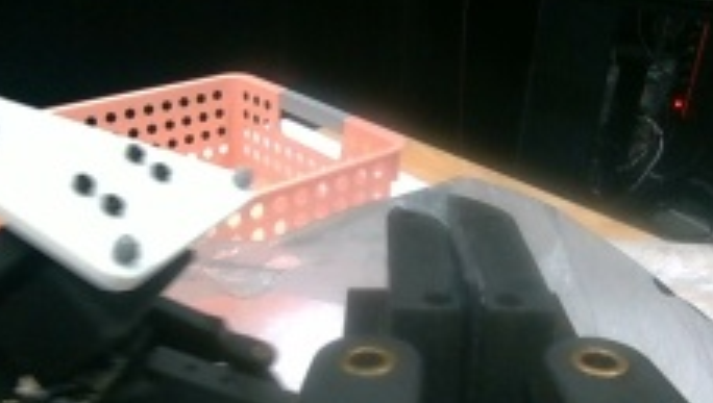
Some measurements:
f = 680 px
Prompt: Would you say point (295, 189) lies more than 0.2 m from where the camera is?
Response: yes

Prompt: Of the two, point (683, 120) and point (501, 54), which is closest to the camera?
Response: point (501, 54)

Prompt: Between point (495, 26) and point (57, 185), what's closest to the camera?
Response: point (57, 185)

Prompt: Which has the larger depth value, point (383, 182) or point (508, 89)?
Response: point (508, 89)

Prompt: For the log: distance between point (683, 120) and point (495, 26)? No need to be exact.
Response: 0.8 m

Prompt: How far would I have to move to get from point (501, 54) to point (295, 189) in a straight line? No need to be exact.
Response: 1.3 m

